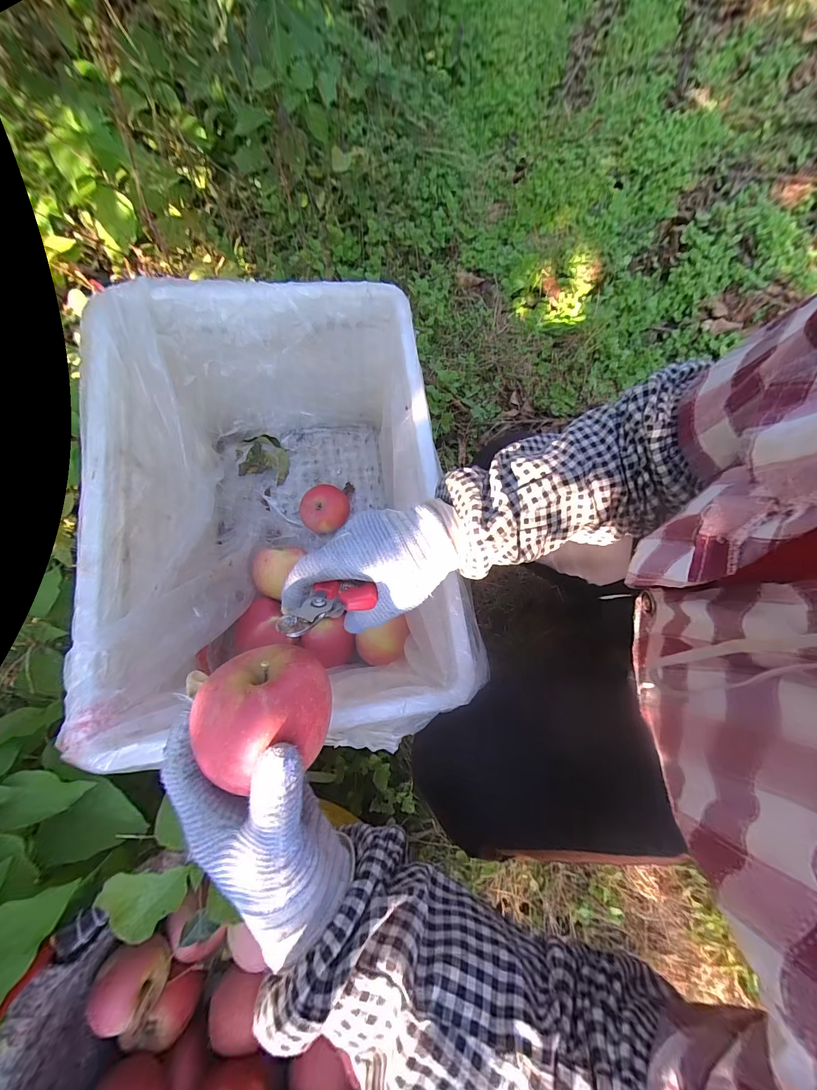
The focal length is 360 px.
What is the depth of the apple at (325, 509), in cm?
59.0
